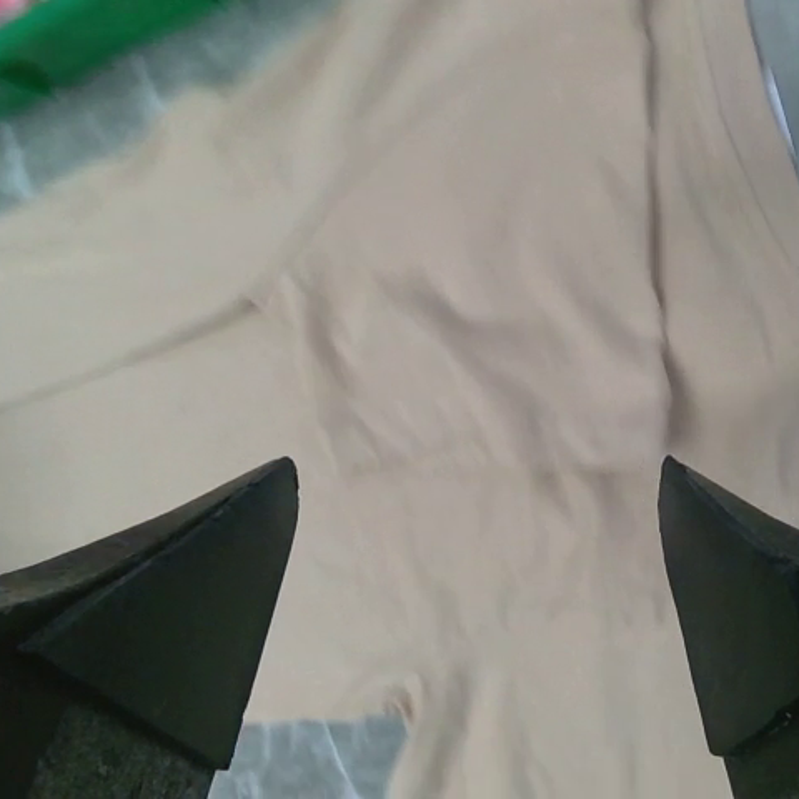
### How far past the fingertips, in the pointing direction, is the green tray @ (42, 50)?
about 10 inches

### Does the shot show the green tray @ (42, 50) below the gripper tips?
nope

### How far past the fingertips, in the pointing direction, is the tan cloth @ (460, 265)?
about 6 inches

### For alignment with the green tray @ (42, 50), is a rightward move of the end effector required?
nope

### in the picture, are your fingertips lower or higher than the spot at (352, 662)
higher

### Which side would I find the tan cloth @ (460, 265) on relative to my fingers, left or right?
left

